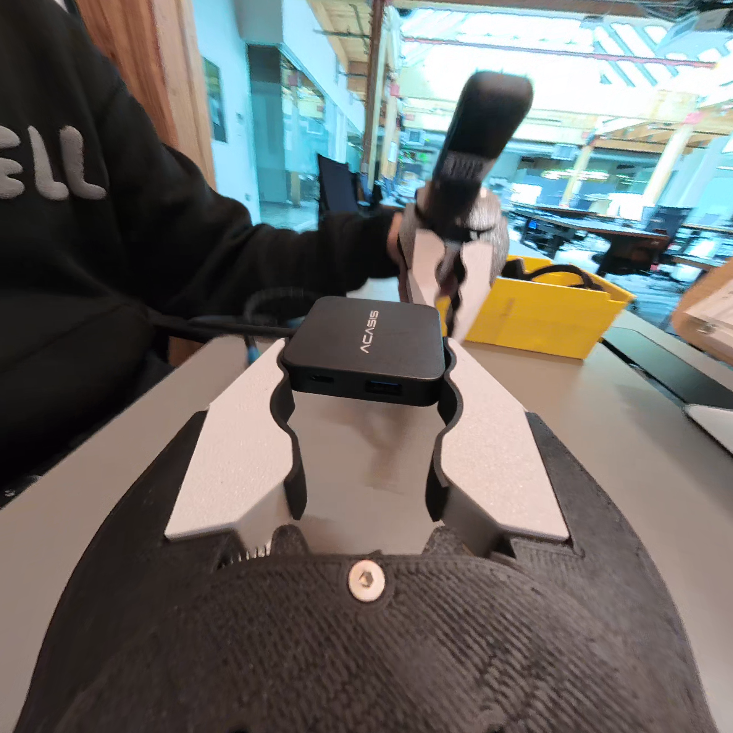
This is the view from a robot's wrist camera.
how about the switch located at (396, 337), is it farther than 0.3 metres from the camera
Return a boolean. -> False
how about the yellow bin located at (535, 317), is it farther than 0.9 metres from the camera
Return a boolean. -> False
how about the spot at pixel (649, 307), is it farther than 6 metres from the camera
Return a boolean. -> False
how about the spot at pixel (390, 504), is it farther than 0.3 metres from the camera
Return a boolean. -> False
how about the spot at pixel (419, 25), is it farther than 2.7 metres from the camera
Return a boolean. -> True
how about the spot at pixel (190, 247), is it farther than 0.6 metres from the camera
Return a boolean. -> False
